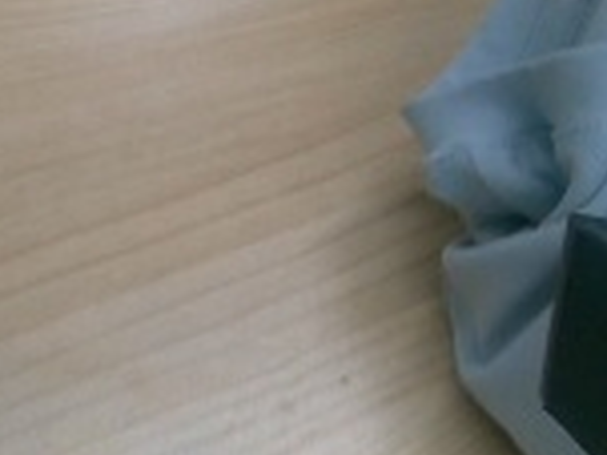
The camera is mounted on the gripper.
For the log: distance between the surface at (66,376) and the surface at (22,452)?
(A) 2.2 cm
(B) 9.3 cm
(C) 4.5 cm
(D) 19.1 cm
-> A
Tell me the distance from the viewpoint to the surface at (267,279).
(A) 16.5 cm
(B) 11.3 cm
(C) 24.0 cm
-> C
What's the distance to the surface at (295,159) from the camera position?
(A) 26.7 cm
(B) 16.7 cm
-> A
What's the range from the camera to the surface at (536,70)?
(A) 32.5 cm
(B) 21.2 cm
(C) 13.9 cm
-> B
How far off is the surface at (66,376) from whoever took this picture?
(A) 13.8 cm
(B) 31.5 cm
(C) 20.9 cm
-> C
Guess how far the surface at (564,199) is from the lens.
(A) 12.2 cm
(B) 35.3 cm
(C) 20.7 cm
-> C
